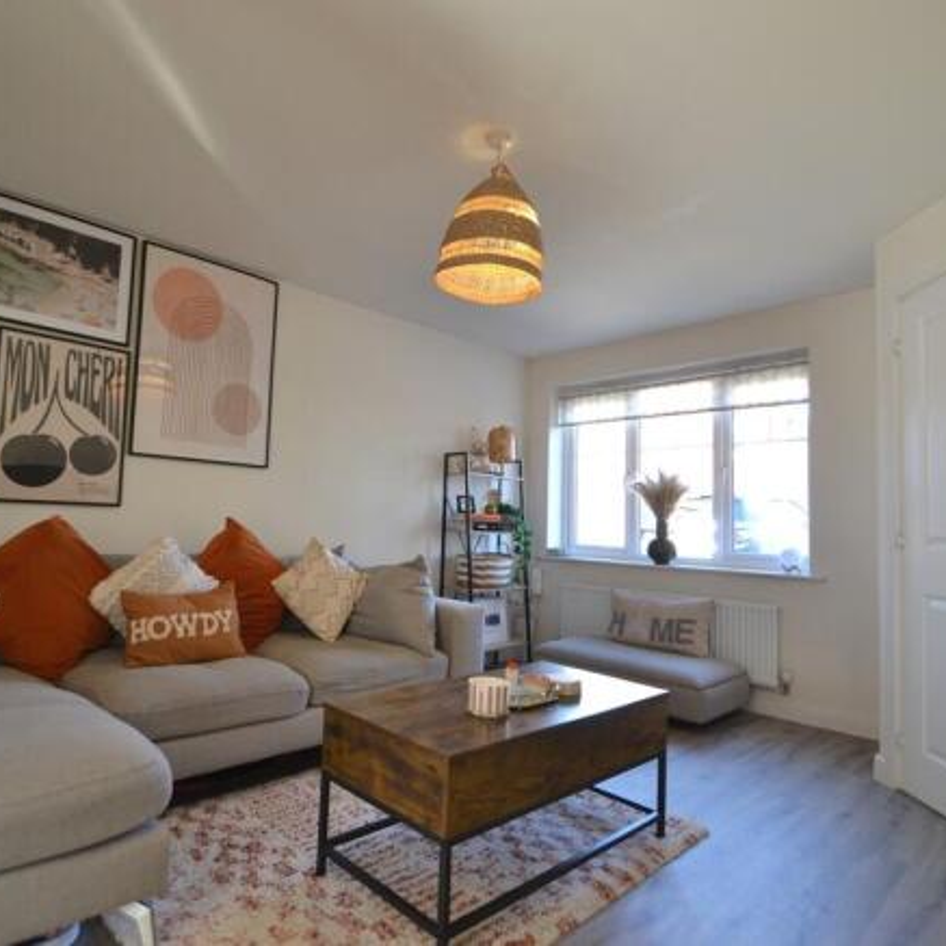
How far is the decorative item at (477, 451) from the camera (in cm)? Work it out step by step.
Endpoints: (477, 425), (480, 471)
True size ≈ 32.9 cm
Size in the image = √((480 - 477)² + (471 - 425)²) = 46 px
Focal length ≈ 590 px
Distance = focal length × true size / size in the image = 590 × 32.9 / 46 = 422.0 cm
